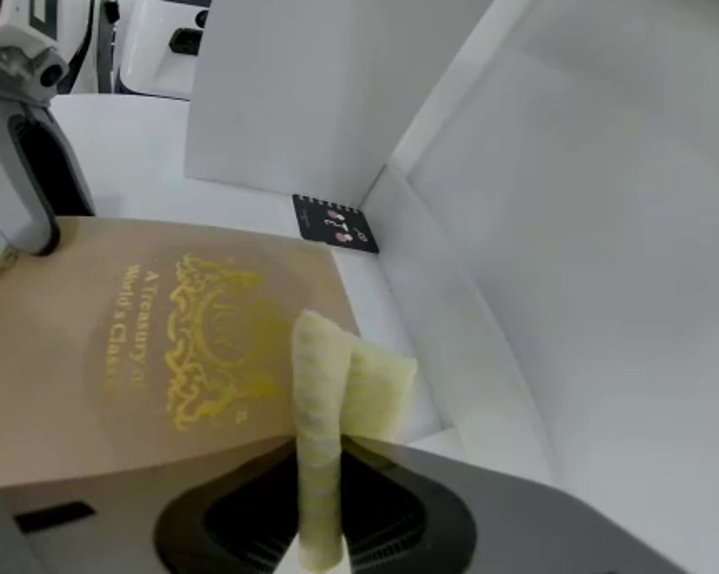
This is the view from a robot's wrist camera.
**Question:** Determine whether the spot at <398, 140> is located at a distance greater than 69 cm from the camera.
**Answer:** No

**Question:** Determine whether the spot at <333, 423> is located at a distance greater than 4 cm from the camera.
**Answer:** Yes

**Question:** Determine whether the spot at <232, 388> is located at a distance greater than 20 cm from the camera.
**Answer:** No

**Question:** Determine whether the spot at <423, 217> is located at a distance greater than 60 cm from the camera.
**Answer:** No

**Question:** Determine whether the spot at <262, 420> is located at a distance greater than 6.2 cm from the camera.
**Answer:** Yes

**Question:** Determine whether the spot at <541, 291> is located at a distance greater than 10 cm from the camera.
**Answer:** Yes

